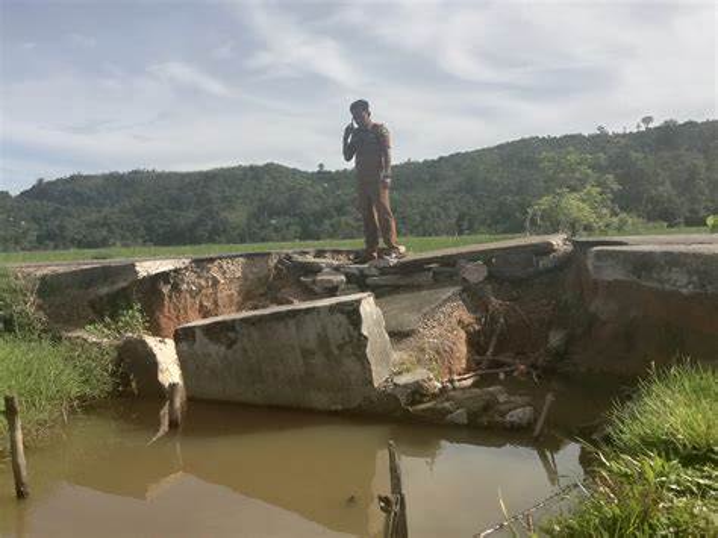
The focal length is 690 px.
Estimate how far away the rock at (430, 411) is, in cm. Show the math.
Edge pixels: (408, 408), (457, 408)
Actual size ≈ 39.2 cm
Size in pixels = 457 - 408 = 49 px
Distance = focal length × actual size / size in pixels = 690 × 39.2 / 49 = 552.0 cm
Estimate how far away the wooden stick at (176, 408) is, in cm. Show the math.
Edge pixels: (175, 381), (176, 428)
Actual size ≈ 38.5 cm
Size in pixels = √((176 - 175)² + (428 - 381)²) = 47 px
Distance = focal length × actual size / size in pixels = 690 × 38.5 / 47 = 565.2 cm
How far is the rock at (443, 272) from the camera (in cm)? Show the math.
Edge pixels: (432, 274), (458, 274)
Actual size ≈ 28.0 cm
Size in pixels = 458 - 432 = 26 px
Distance = focal length × actual size / size in pixels = 690 × 28.0 / 26 = 743.1 cm
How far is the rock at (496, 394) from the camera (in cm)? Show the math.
Edge pixels: (487, 395), (509, 396)
Actual size ≈ 17.5 cm
Size in pixels = √((509 - 487)² + (396 - 395)²) = 22 px
Distance = focal length × actual size / size in pixels = 690 × 17.5 / 22 = 548.9 cm
